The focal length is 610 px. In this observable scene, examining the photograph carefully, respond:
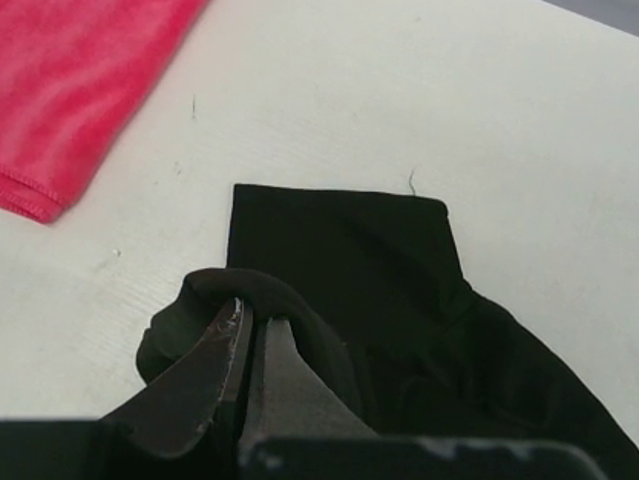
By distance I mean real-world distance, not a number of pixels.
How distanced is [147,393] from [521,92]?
0.411 metres

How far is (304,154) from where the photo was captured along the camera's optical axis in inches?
16.45

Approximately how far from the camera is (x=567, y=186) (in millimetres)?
422

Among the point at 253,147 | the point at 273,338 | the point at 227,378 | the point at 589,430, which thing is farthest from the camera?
the point at 253,147

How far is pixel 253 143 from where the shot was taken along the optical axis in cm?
41.8

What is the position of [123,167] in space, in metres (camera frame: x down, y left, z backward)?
(-0.050, 0.135, -0.408)

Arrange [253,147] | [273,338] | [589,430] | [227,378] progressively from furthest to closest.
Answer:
[253,147], [589,430], [273,338], [227,378]

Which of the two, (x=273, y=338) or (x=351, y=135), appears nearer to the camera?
(x=273, y=338)

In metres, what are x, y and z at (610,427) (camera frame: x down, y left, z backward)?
(0.114, -0.177, -0.377)

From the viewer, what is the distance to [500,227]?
41.2 cm

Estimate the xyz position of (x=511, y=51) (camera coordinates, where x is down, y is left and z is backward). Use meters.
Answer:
(-0.137, -0.138, -0.448)

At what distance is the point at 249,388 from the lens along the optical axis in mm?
92

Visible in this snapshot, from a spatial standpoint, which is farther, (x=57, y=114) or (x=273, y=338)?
(x=57, y=114)

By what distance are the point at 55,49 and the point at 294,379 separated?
39.6 centimetres

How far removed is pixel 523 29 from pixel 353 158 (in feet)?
0.537

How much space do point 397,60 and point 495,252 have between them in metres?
0.154

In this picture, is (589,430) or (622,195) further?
(622,195)

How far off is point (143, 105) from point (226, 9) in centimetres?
9.6

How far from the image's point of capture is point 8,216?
1.294 feet

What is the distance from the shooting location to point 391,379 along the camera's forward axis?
376mm

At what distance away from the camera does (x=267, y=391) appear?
0.288 ft

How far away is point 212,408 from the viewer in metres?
0.081

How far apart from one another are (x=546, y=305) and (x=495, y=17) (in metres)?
0.214
